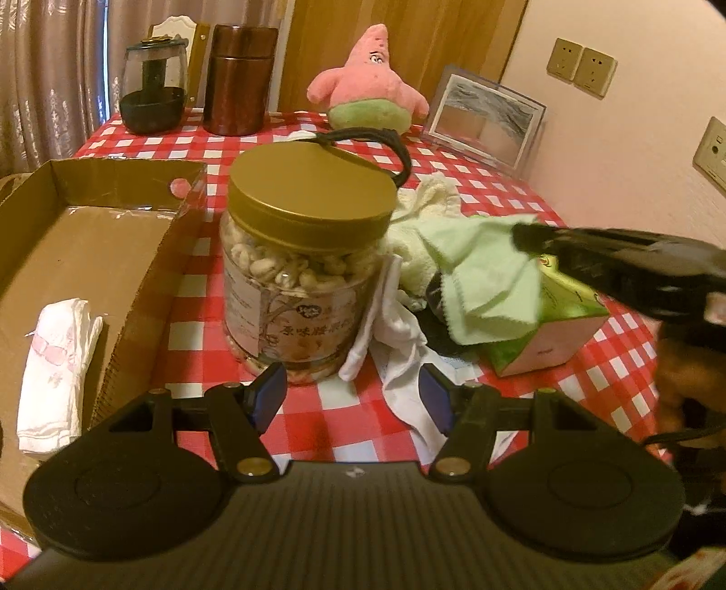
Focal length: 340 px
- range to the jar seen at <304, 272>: 0.166 m
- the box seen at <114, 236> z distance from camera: 0.279 m
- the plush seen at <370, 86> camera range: 0.497 m
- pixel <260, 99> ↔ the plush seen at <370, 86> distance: 0.186 m
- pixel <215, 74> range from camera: 0.431 m
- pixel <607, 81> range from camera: 0.385 m
